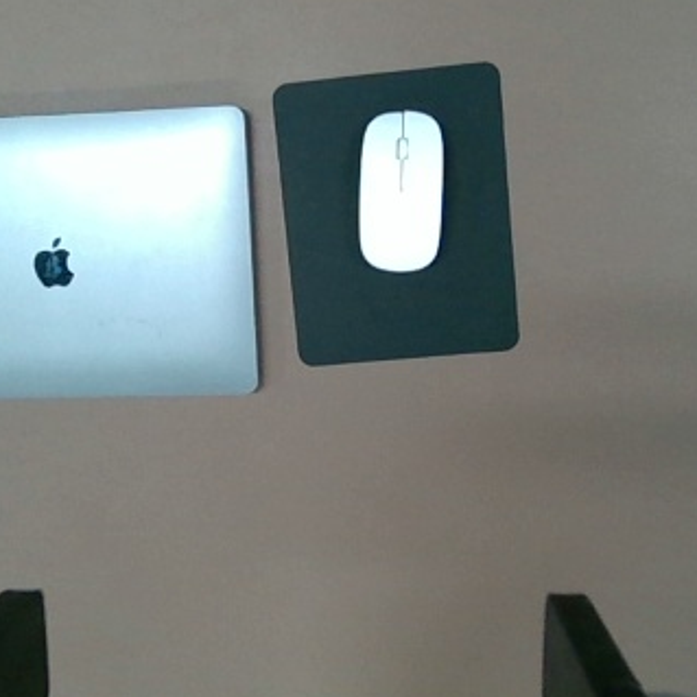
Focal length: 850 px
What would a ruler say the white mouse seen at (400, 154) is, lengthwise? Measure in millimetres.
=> I'd guess 113 millimetres.
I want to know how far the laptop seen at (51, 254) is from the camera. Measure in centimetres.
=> 63.5 centimetres or so.
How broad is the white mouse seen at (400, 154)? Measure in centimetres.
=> Just about 5.9 centimetres.
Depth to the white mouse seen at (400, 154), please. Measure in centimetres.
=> Estimated at 59.9 centimetres.
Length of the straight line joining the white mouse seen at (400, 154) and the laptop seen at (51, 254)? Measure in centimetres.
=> Just about 27.1 centimetres.
